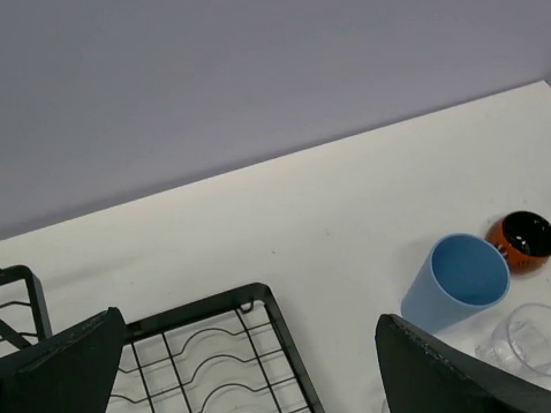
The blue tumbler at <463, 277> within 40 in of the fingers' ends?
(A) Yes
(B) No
(A) Yes
